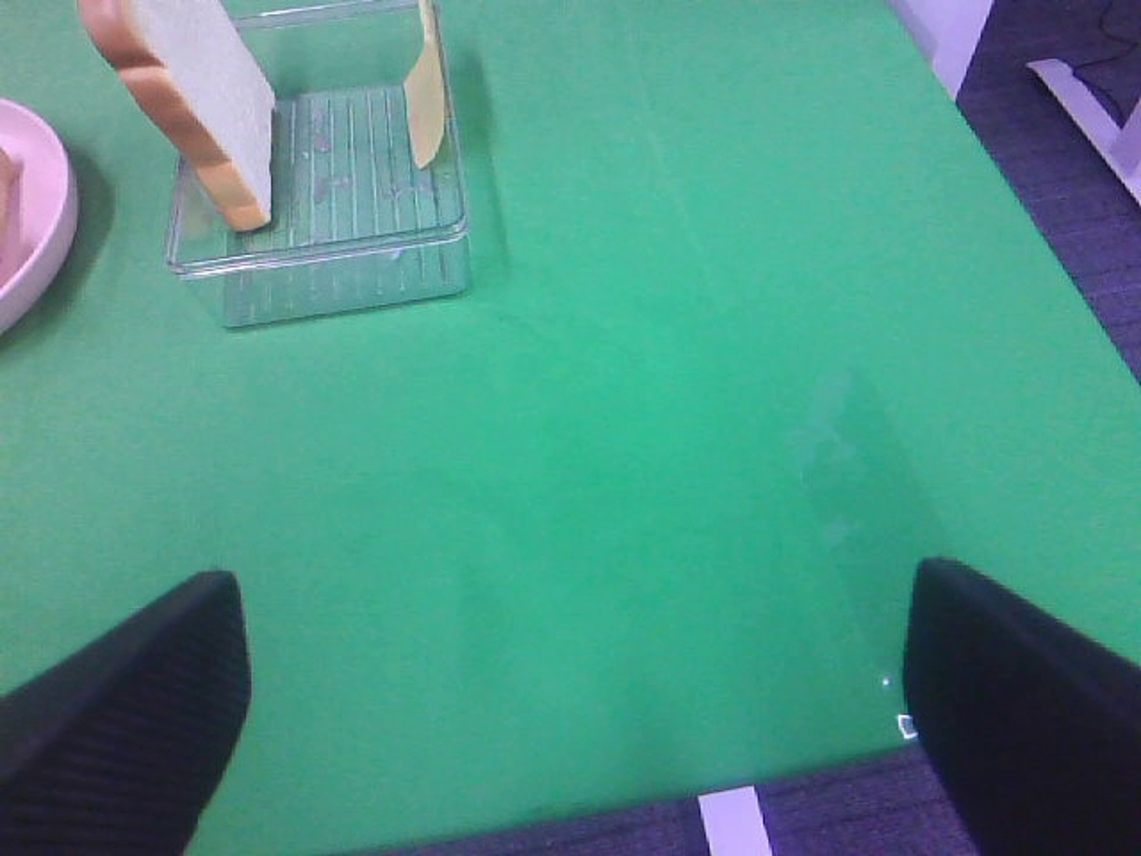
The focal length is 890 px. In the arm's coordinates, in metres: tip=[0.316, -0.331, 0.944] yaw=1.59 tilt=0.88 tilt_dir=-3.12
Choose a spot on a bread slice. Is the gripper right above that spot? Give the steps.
Bread slice: pixel (207, 100)
Spot straight below the gripper: (559, 792)
Error right in the picture ≈ -0.162 m
Error up in the picture ≈ 0.291 m
Picture right, in the arm's axes = (cos(yaw), sin(yaw)) = (cos(1.59), sin(1.59)) = (-0.019, 1.000)
Picture up, in the arm's axes = (-sin(yaw), cos(yaw)) = (-1.000, -0.019)
Move = error right × picture right + error up × picture up = -0.162 × (-0.019, 1.000) + 0.291 × (-1.000, -0.019) = (-0.288, -0.168) m
Goal = tip + move = (0.316, -0.331) + (-0.288, -0.168) = (0.028, -0.499) m
Length of the move = √((-0.288)² + (-0.168)²) = 0.333 m
Lined up (within 0.02 m)? 0.333 ≥ 0.02, so no
